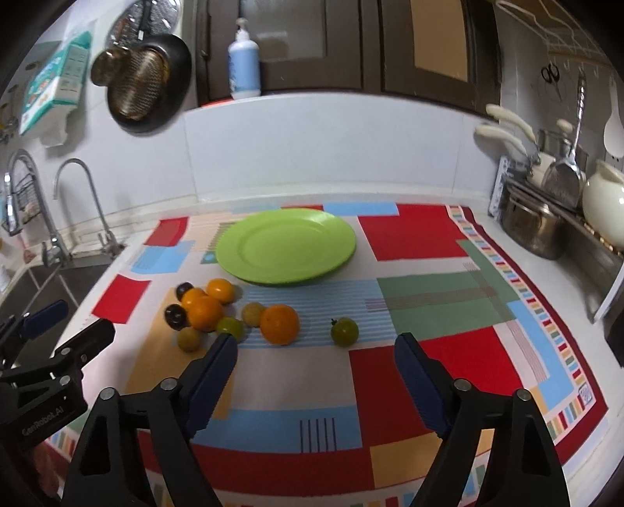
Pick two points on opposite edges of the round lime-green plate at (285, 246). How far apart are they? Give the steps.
Real span ~ 21.8 cm
Edges: (215, 255), (356, 237)
Apparent span = sqrt((356 - 215)**2 + (255 - 237)**2) = 142 px
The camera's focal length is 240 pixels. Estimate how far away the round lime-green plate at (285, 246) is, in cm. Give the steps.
Depth = focal length * real span / apparent span = 240 * 21.8 / 142 = 36.8 cm
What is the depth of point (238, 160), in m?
0.430
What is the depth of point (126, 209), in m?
0.456
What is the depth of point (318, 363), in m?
0.218
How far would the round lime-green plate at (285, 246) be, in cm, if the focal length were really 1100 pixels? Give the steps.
Depth = focal length * real span / apparent span = 1100 * 21.8 / 142 = 168.9 cm
